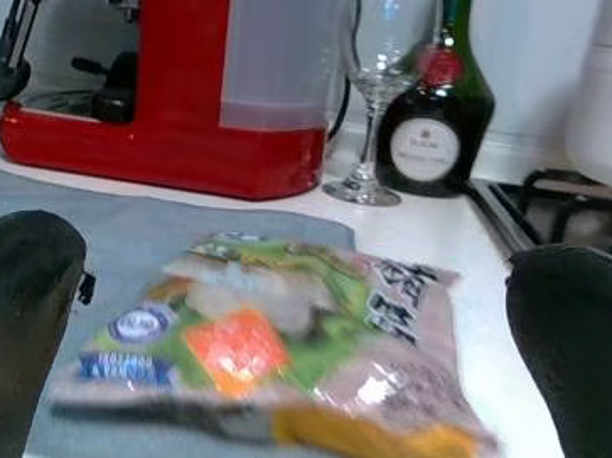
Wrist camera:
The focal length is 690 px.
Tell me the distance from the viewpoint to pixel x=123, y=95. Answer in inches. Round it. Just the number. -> 20
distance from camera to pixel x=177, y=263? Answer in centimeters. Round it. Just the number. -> 27
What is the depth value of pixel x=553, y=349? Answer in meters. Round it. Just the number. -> 0.10
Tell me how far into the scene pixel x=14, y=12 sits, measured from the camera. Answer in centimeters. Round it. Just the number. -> 51
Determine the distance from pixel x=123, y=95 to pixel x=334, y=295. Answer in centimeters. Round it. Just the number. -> 31
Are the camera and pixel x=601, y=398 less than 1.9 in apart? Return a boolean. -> False
